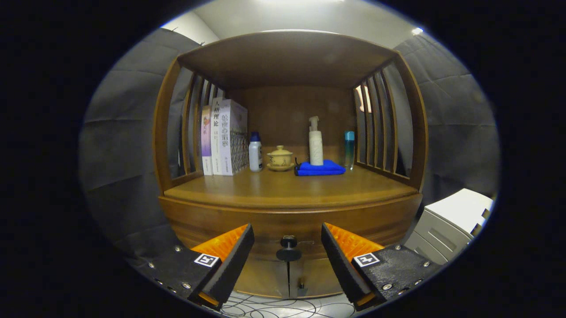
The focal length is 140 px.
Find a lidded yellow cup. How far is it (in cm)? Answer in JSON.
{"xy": [279, 158], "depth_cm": 43.3}
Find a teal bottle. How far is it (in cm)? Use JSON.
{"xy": [349, 148], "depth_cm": 45.0}
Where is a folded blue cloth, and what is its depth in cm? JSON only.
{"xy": [319, 167], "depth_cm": 39.2}
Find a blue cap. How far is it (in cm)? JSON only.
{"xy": [255, 136], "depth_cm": 43.0}
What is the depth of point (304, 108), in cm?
51.9
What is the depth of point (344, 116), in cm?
52.0
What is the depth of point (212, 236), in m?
0.211
